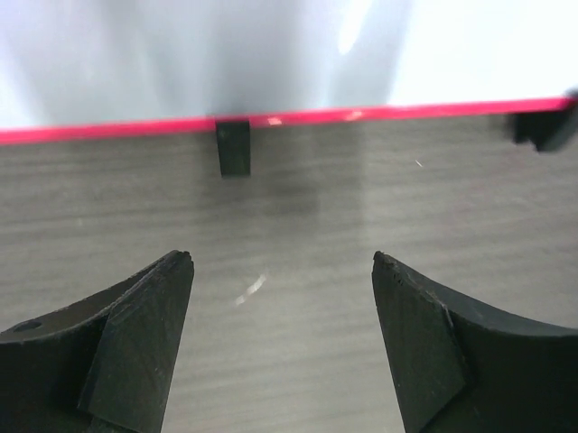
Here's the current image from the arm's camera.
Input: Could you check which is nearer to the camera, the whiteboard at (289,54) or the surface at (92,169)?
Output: the whiteboard at (289,54)
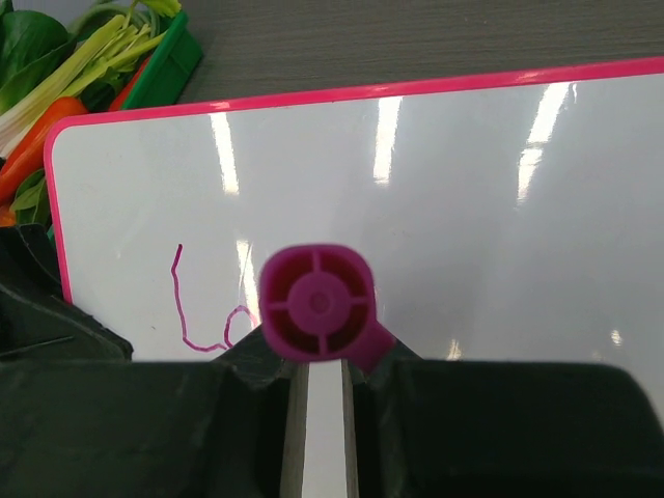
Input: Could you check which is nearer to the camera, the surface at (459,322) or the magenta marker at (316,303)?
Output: the magenta marker at (316,303)
